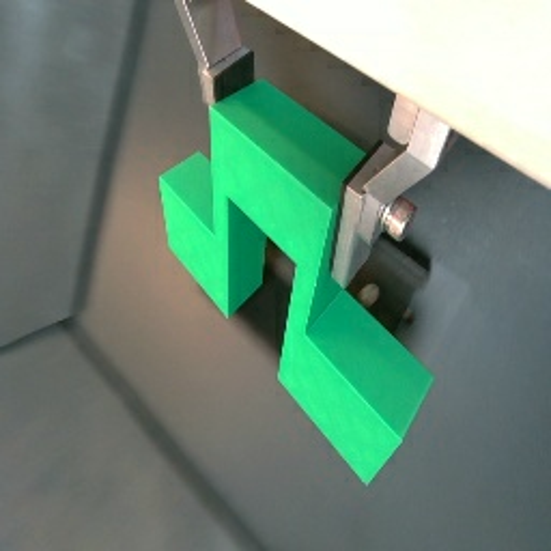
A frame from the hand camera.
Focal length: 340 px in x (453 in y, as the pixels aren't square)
point (265, 61) z-depth = 23.3 cm
depth reading for point (69, 22) = 26.0 cm
point (132, 412) camera depth = 32.8 cm
point (160, 78) vs point (117, 265) nearer = point (160, 78)
point (132, 412) to point (160, 78) dist = 23.3 cm
point (117, 265) ↔ point (69, 22) distance = 15.5 cm
distant one of point (143, 140), point (364, 388) = point (143, 140)
Euclidean distance point (265, 61) to point (364, 388) = 18.0 cm
